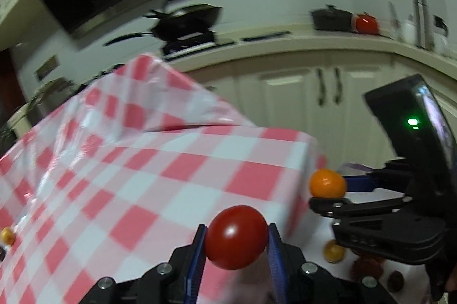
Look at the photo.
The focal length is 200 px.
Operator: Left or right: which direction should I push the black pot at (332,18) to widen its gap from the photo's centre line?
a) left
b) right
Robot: b) right
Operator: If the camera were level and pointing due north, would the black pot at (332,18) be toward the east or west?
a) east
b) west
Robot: a) east
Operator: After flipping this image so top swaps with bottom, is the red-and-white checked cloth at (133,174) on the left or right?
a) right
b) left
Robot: b) left
